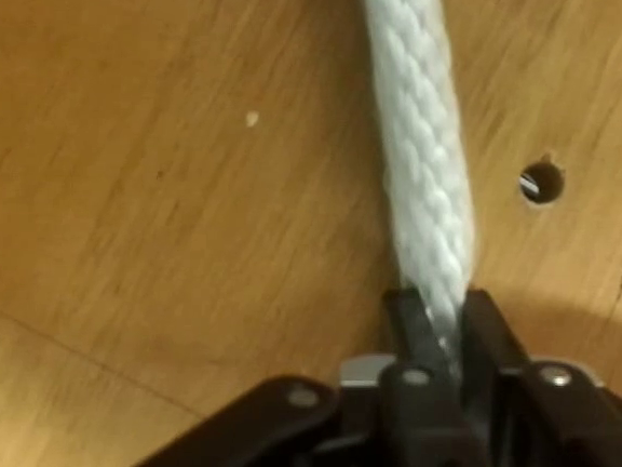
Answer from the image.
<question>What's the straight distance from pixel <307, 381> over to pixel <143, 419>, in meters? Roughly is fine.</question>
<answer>about 0.07 meters</answer>
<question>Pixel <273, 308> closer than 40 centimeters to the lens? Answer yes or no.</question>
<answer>yes</answer>
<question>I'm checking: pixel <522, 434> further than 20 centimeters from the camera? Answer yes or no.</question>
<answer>no</answer>
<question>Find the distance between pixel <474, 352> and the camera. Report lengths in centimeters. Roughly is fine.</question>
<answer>about 15 centimeters</answer>
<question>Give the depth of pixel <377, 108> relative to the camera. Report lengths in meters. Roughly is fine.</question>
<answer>about 0.16 meters</answer>
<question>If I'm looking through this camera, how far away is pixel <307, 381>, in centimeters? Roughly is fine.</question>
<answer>about 12 centimeters</answer>
